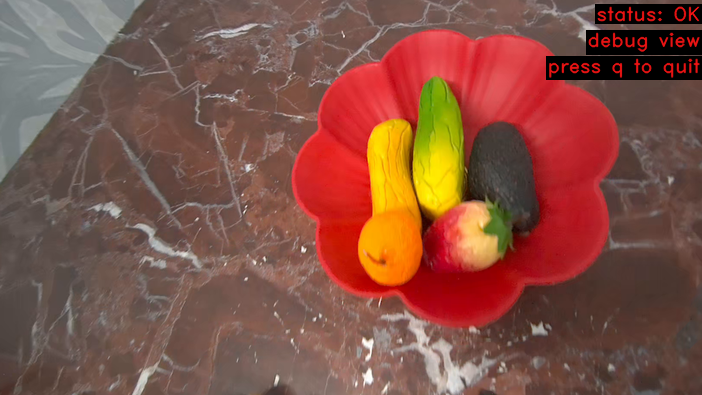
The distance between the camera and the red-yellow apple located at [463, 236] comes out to 20.8 centimeters.
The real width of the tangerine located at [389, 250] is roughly 4.6 centimeters.
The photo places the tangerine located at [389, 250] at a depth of 20.1 centimeters.
